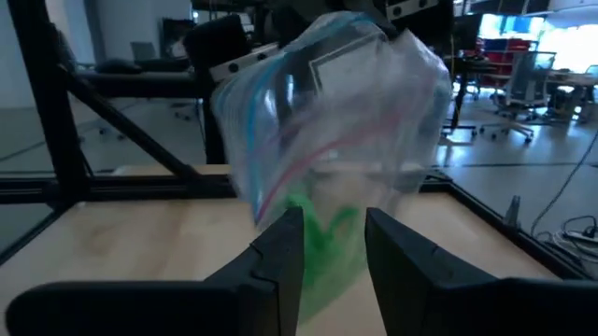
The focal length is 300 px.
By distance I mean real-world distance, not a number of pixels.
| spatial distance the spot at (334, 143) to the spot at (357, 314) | 27 centimeters. |
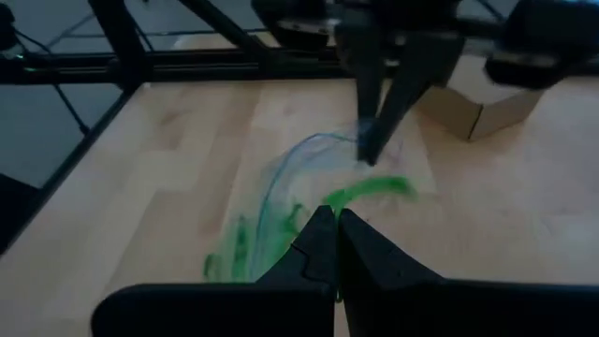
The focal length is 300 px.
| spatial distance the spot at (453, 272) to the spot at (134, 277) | 27 centimeters. |
